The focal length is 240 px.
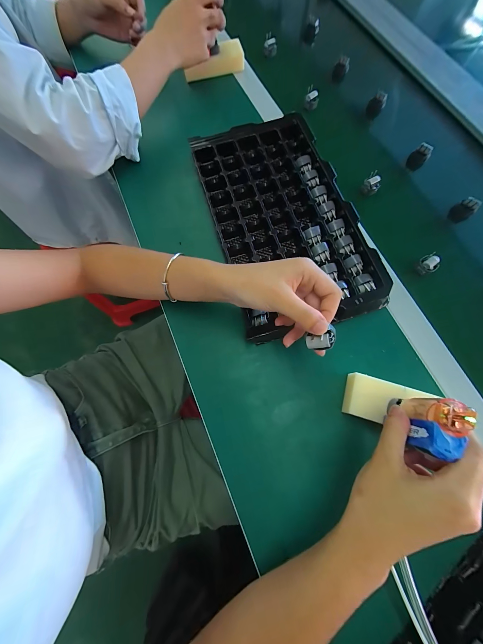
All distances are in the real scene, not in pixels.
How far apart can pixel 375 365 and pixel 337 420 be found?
0.297ft

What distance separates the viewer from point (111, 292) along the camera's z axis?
1.120 feet

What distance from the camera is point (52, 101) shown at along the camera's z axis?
12.20 inches

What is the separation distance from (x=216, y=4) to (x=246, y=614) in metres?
0.82

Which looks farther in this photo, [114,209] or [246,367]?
[114,209]

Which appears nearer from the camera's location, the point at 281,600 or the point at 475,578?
the point at 281,600

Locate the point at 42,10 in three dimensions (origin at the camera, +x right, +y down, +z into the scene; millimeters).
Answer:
(-419, -656, 498)

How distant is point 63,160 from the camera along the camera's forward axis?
0.36 meters

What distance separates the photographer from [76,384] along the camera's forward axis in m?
0.39

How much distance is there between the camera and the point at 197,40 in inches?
15.35

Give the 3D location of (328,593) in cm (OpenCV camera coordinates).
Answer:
(7.4, 23.0, 20.1)

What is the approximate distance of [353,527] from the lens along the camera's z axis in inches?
7.96

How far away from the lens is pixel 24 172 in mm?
468

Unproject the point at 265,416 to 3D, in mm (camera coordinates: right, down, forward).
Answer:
(31, 121, 303)

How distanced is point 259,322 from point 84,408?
29.4cm

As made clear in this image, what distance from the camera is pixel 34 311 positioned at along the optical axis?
3.369ft

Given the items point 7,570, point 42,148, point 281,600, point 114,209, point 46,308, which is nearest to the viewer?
point 7,570

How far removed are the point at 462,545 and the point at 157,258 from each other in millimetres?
481

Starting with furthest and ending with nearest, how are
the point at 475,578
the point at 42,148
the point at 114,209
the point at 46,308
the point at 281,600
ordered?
the point at 46,308 → the point at 114,209 → the point at 42,148 → the point at 475,578 → the point at 281,600

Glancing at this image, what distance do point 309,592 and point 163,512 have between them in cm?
27.6

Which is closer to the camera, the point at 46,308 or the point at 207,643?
the point at 207,643

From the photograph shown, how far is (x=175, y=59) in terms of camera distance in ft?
1.26

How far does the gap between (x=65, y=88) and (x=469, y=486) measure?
0.61 metres
